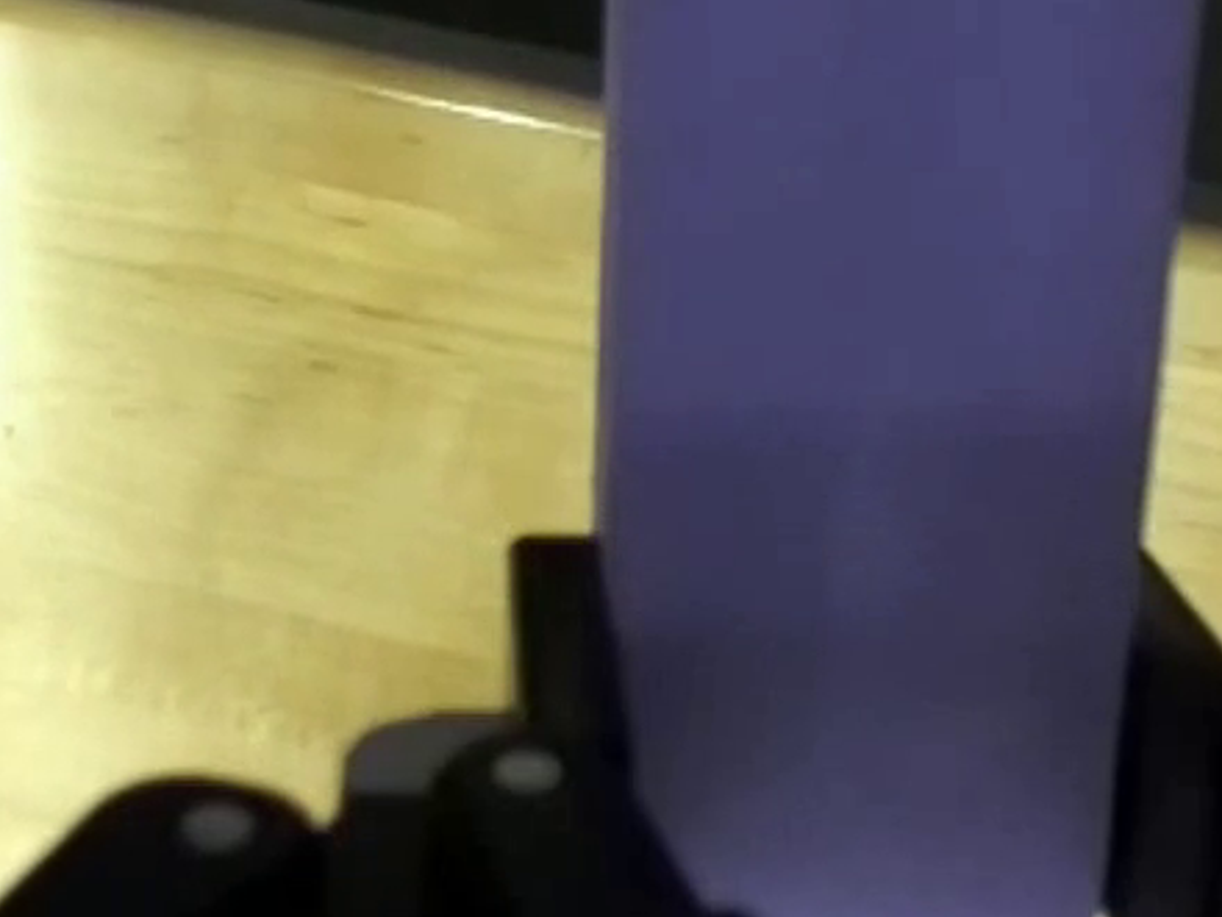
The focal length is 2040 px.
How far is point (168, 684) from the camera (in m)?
0.373
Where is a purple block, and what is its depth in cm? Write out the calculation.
Pixel: (904, 48)
Opposite edges: (600, 406), (1149, 424)
Size in the image = sqrt((1149 - 600)^2 + (424 - 406)^2) = 549 px
True size: about 3.7 cm
Distance from the camera = focal length * true size / size in the image = 2040 * 3.7 / 549 = 13.7 cm
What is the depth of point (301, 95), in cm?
33.3
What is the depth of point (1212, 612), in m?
0.341
